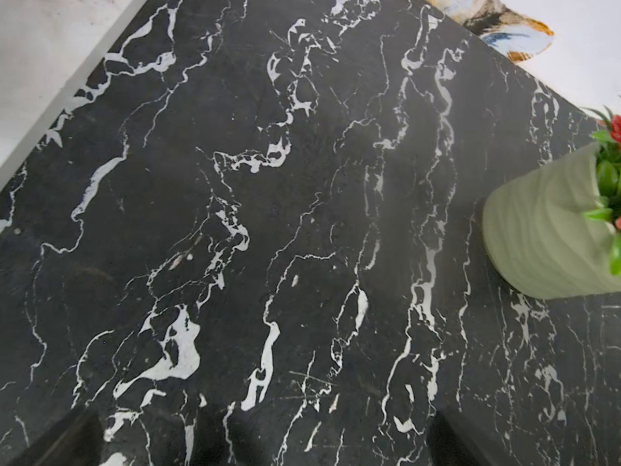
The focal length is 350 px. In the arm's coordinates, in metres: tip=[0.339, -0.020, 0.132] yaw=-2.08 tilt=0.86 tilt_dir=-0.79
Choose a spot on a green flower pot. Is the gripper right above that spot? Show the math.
Green flower pot: pixel (545, 245)
Spot straight below the gripper: (202, 393)
Gap right in the picture: about 0.234 m
Gap up in the picture: about 0.091 m
Picture right, in the arm's axes = (cos(yaw), sin(yaw)) = (cos(-2.08), sin(-2.08)) = (-0.487, -0.873)
Picture up, in the arm's axes = (-sin(yaw), cos(yaw)) = (0.873, -0.487)
Move = gap right * picture right + gap up * picture up = 0.234 * (-0.487, -0.873) + 0.091 * (0.873, -0.487) = (-0.035, -0.249) m
New position = tip + move = (0.339, -0.020) + (-0.035, -0.249) = (0.304, -0.269) m
Distance to move = sqrt((-0.035)^2 + (-0.249)^2) = 0.251 m
Lined up (within 0.02 m)? 0.251 >= 0.02, so no
